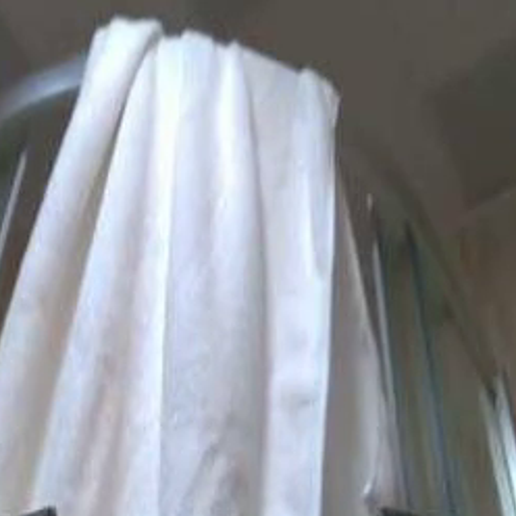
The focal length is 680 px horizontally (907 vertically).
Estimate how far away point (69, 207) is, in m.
0.707
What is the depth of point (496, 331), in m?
1.351
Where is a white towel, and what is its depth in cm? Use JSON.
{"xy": [184, 396], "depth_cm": 57.9}
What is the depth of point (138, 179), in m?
0.773
